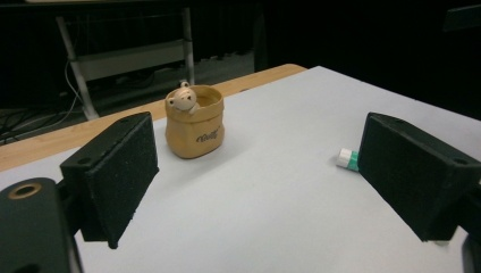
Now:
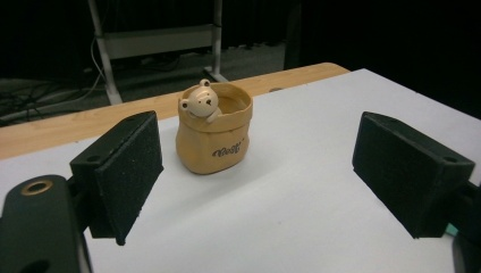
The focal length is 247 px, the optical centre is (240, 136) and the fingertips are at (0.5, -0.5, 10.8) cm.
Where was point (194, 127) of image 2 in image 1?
[180, 120]
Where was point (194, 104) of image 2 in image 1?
[178, 100]
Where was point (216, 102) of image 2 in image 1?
[194, 98]
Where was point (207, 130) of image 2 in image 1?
[190, 120]
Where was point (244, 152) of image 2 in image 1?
[221, 139]
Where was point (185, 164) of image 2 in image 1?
[174, 151]
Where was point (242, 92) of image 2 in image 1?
[214, 91]
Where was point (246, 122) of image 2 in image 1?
[220, 112]
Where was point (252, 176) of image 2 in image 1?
[229, 156]
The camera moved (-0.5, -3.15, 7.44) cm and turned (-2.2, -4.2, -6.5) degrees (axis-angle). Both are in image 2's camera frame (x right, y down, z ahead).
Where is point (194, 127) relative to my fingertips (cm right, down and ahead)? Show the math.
In image 1: (180, 120)
Lens distortion: small
With the camera's turn undone = (180, 120) rotated by (2.2, 4.2, 6.5) degrees = (201, 105)
Shift in y = 105 - 127 = -22 px
Pixels from centre = 105 - 136 = -31 px
Depth = (focal length · move down - pixels from centre · move ahead) / shift = (247 · (-3.15) - (-31) · 7.44) / (-22) = (-778.05 - (-230.64)) / (-22) = -547.41 / (-22) = 24.9 cm
Right of the camera = (x - centre x) · depth / focal length = (194 - 240) · 24.9 / 247 = -4.6 cm
Down from the camera = (y - centre y) · depth / focal length = (127 - 136) · 24.9 / 247 = -0.9 cm
Offset = (right, down, depth) - fingertips = (-4.6, -0.9, 24.9) - (0.5, -0.5, 10.8) = (-5.1, -0.4, 14.1) cm
Between the fingers? no
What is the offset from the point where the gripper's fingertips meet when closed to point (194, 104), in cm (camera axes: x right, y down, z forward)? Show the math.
In image 1: (178, 100)
Lens distortion: small
With the camera's turn undone = (178, 100) rotated by (2.2, 4.2, 6.5) degrees = (201, 85)
Shift in y = 85 - 104 = -19 px
Pixels from centre = 85 - 136 = -51 px
Depth = (focal length · move down - pixels from centre · move ahead) / shift = (247 · (-3.15) - (-51) · 7.44) / (-19) = (-778.05 - (-379.44)) / (-19) = -398.61 / (-19) = 21.0 cm
Right of the camera = (x - centre x) · depth / focal length = (194 - 240) · 21.0 / 247 = -3.9 cm
Down from the camera = (y - centre y) · depth / focal length = (104 - 136) · 21.0 / 247 = -2.7 cm
Offset = (right, down, depth) - fingertips = (-3.9, -2.7, 21.0) - (0.5, -0.5, 10.8) = (-4.4, -2.2, 10.2) cm
Between the fingers? no
